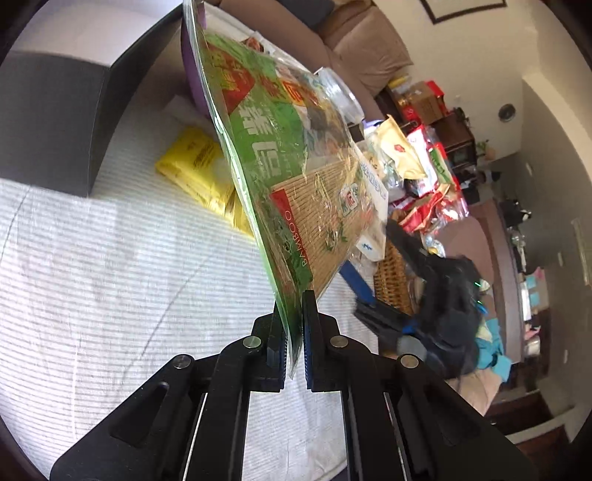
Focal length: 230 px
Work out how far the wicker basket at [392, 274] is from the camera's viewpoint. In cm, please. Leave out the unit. 37.6
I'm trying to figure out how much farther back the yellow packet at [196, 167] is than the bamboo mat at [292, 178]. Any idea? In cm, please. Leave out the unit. 4.8
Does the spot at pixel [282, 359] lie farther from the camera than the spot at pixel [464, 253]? no
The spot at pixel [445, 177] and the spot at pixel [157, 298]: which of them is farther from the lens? spot at pixel [445, 177]
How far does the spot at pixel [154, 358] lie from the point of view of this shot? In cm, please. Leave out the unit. 12.9
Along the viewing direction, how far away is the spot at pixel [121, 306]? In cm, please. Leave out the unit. 12.3
